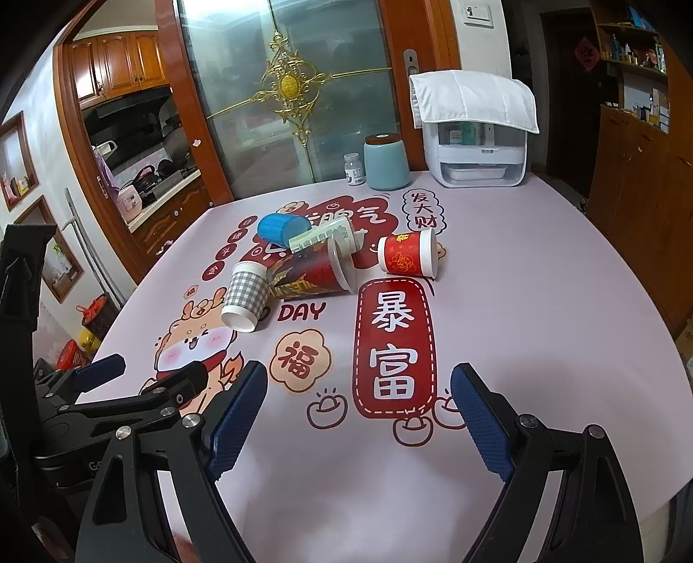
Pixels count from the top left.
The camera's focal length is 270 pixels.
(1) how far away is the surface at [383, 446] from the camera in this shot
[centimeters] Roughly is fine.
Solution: 23 cm
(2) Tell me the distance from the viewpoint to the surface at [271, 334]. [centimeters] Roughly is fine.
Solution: 36 cm
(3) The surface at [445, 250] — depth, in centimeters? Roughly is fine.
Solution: 42 cm
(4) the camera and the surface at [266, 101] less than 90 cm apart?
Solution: Yes
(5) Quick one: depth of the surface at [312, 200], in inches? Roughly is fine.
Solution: 26 in
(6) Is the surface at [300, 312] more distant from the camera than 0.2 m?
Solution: Yes
